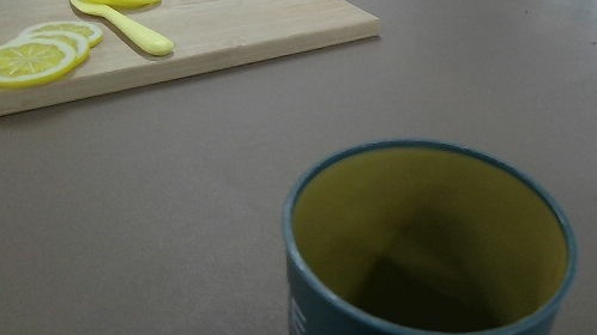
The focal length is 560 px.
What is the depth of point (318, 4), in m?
0.541
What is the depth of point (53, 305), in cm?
23.6
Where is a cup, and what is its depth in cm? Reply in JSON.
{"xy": [432, 256], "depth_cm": 19.7}
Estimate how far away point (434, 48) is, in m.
0.516
